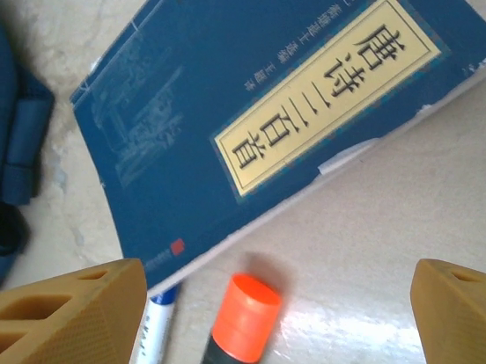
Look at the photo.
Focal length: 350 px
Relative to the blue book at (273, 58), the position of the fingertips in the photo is lower.
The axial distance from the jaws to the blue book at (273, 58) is 3 inches.
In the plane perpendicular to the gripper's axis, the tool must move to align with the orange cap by 1 inch to the left and 2 inches down.
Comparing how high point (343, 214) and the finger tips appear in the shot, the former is higher.
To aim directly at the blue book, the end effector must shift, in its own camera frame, up.
